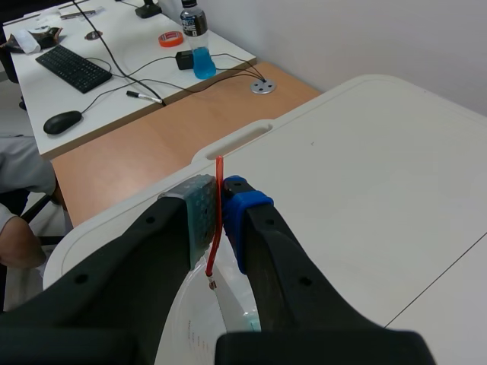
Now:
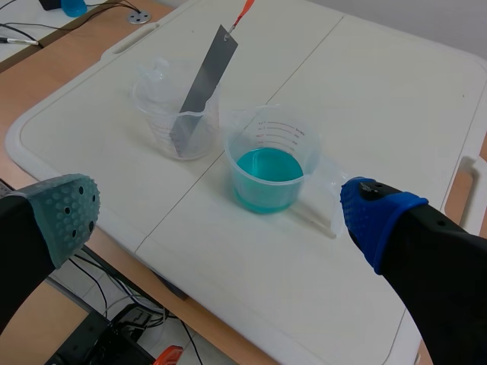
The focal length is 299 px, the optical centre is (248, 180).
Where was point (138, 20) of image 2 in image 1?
[260, 90]
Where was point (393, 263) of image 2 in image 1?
on the gripper
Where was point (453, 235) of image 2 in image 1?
on the gripper
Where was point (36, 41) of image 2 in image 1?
[160, 99]
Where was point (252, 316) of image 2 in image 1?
out of view
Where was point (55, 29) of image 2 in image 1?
[181, 89]
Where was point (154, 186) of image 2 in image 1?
out of view
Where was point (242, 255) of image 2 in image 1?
out of view
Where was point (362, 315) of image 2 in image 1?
out of view
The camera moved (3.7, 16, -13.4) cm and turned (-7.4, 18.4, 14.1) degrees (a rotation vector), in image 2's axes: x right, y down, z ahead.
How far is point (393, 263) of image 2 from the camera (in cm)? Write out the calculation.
Same point in image 1: it moves with the camera, so can't triangulate
Depth by eye ~ 9.1 cm
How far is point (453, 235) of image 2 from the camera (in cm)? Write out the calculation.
Same point in image 1: it moves with the camera, so can't triangulate
Depth by eye ~ 7.0 cm
